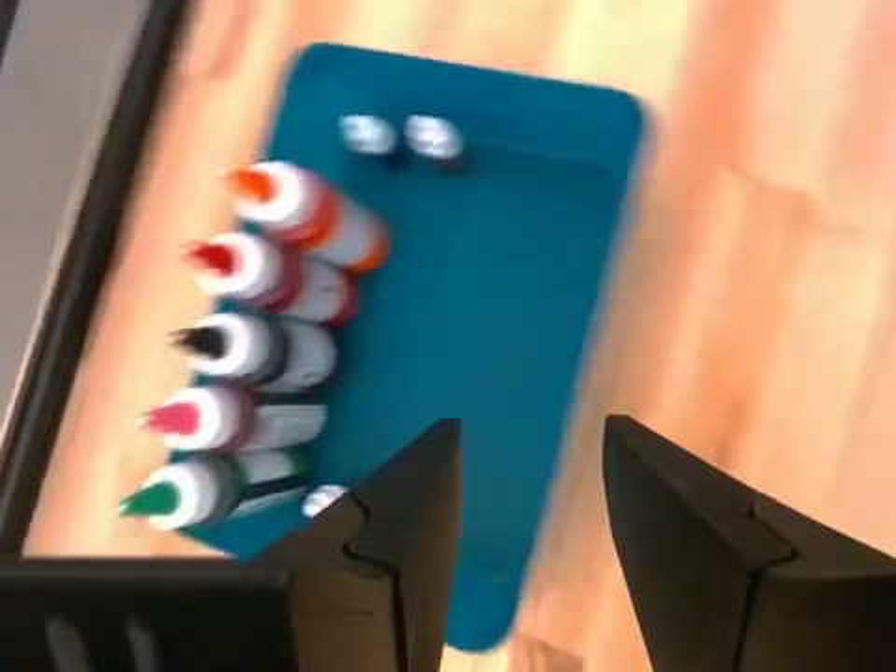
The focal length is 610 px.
From the fingertips, the distance to the tray located at <463, 342> comes to 0.230 m.
